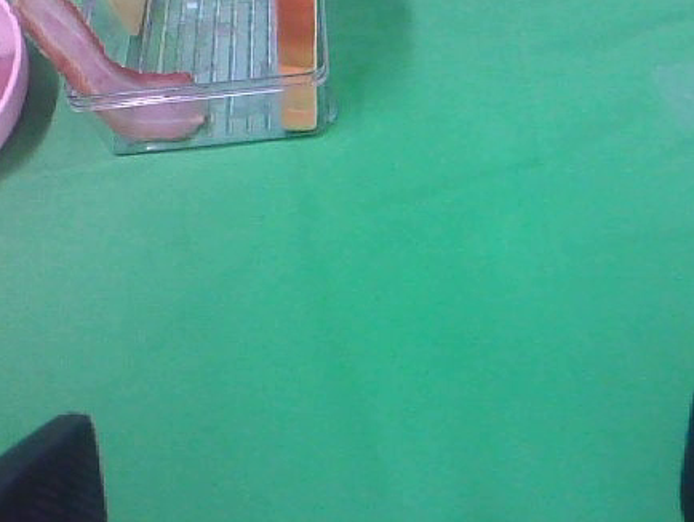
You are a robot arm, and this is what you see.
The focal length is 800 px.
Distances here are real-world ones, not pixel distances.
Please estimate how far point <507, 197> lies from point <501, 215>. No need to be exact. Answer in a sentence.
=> The actual distance between point <507, 197> and point <501, 215> is close to 1 cm.
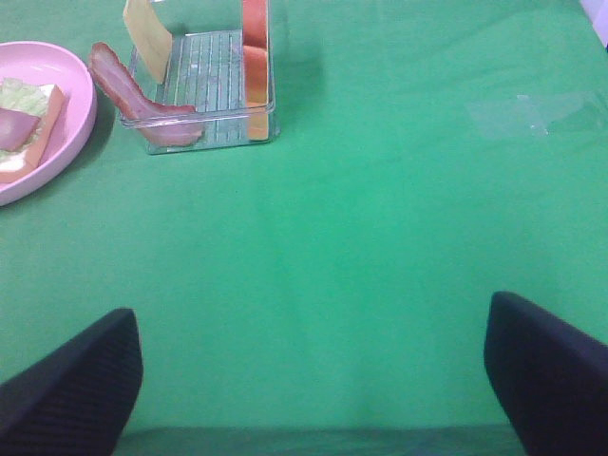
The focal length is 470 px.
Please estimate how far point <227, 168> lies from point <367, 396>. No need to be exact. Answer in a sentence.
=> The actual distance between point <227, 168> and point <367, 396> is close to 22 cm.
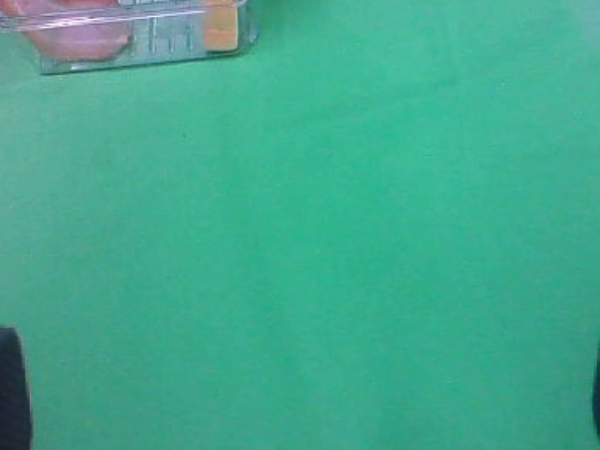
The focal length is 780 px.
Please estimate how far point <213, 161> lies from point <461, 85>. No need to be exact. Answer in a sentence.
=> The actual distance between point <213, 161> and point <461, 85> is close to 13 cm.
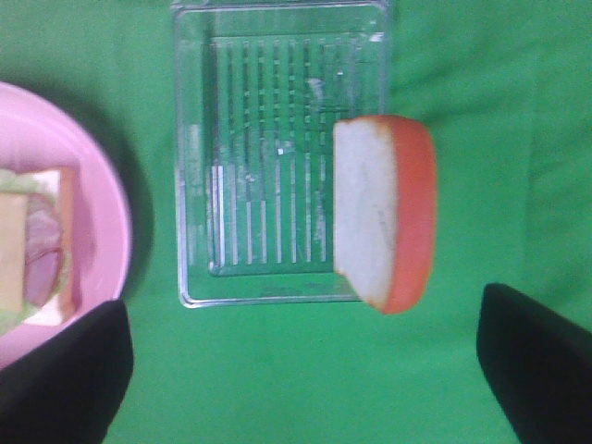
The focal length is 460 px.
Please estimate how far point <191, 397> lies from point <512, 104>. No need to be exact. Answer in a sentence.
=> The actual distance between point <191, 397> and point <512, 104> is close to 32 cm.
